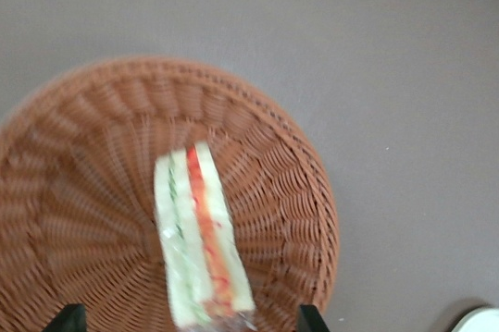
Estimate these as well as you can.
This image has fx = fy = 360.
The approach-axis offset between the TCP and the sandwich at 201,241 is 2.9 inches.
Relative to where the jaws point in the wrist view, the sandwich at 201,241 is 0.4 inches up.
